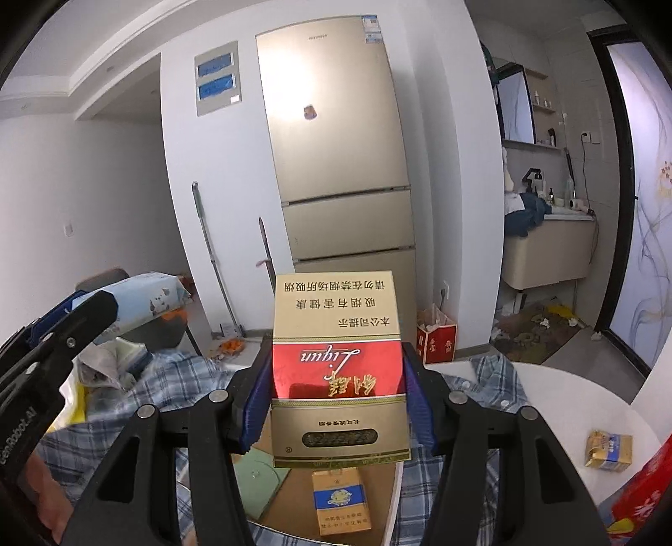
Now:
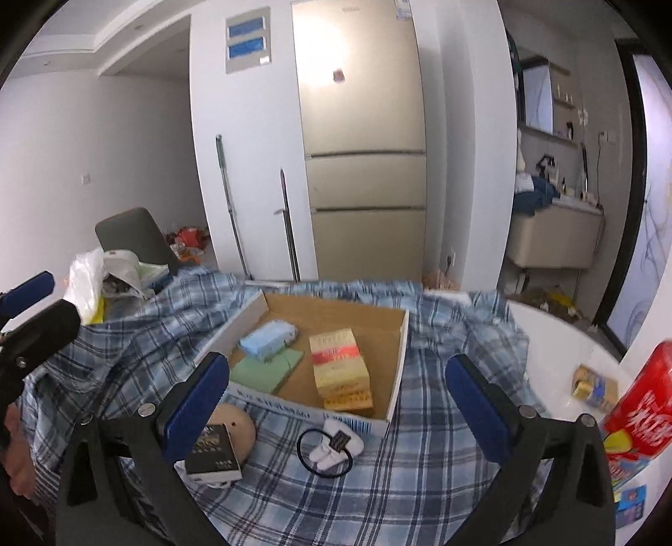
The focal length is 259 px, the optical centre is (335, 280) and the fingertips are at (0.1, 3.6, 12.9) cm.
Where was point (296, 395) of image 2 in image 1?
[286, 522]
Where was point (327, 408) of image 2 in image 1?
[323, 533]
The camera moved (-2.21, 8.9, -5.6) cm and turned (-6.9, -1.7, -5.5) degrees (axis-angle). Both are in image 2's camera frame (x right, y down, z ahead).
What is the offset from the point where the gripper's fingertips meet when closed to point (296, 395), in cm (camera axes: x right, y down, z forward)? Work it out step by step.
Same point in image 1: (286, 522)
Lens distortion: too large to triangulate
Depth by eye ≈ 28.5 cm
Right of the camera ≈ -4.6 cm
Down from the camera ≈ 13.7 cm
Offset = (right, down, depth) − fingertips = (-4.6, 13.7, 28.5) − (0.1, 3.6, 12.9) = (-4.7, 10.1, 15.6) cm
Between the fingers? no
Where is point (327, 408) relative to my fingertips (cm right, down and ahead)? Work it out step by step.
Same point in image 1: (323, 533)
Lens distortion: too large to triangulate
Depth by eye ≈ 24.6 cm
Right of the camera ≈ -0.8 cm
Down from the camera ≈ 13.3 cm
Offset = (right, down, depth) − fingertips = (-0.8, 13.3, 24.6) − (0.1, 3.6, 12.9) = (-0.9, 9.7, 11.7) cm
Between the fingers? no
